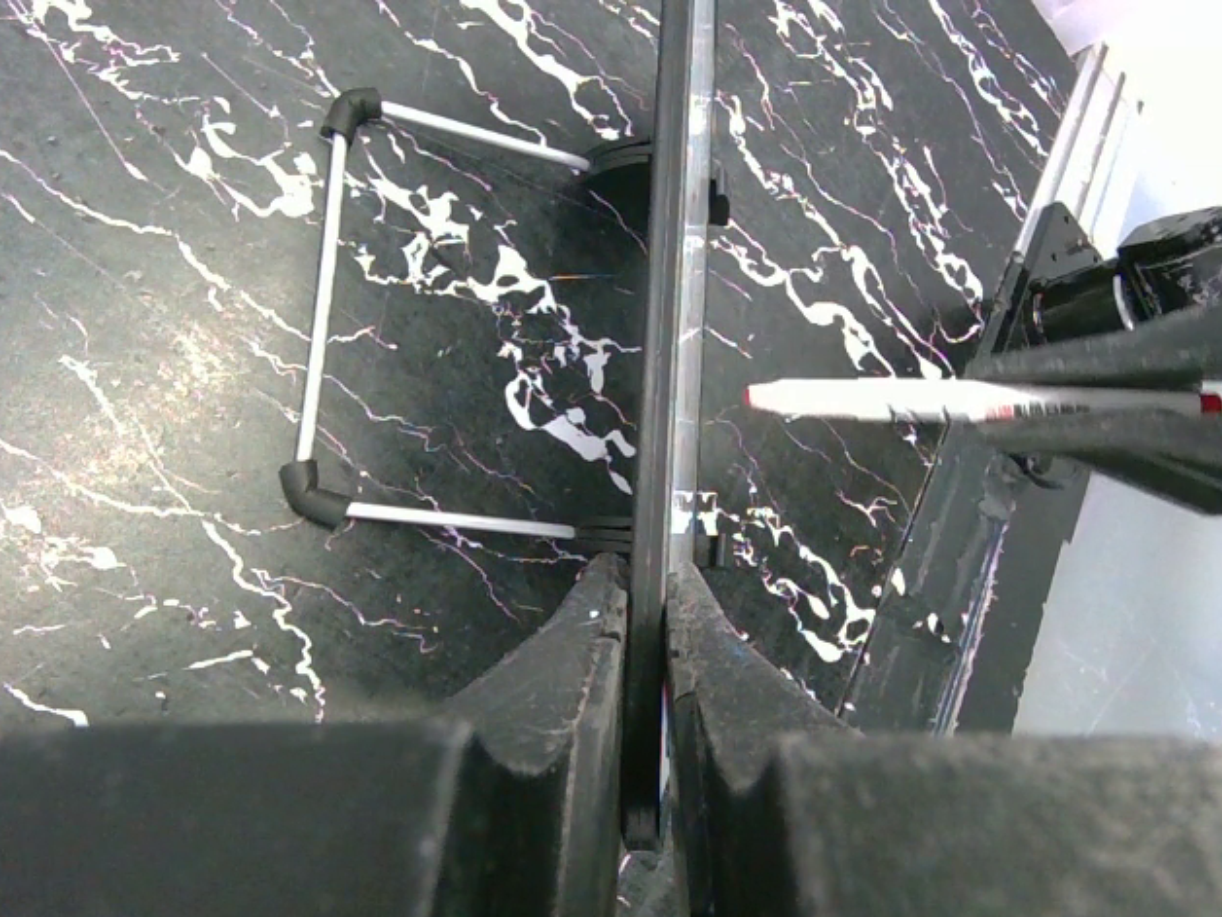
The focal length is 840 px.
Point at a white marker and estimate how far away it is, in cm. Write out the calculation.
Pixel: (874, 398)
Endpoints: (748, 400), (1221, 400)
Span in pixels = 1221 - 748 = 473 px
True span ≈ 12.0 cm
Depth = focal length · true span / span in pixels = 840 · 12.0 / 473 = 21.3 cm
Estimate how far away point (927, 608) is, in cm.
44.3
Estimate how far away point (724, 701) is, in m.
0.082
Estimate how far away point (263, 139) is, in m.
0.286
